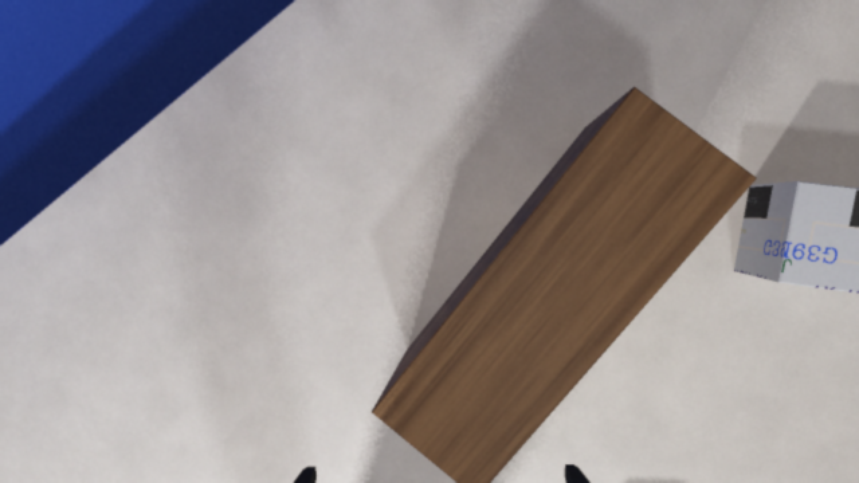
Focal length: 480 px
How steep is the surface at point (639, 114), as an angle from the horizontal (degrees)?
0 deg
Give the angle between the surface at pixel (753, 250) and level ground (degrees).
90 deg
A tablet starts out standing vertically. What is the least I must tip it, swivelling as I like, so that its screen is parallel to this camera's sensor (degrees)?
82 deg
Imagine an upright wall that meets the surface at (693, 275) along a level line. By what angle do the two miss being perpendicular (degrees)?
0 deg
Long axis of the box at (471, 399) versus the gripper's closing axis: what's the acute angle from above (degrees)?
51 deg
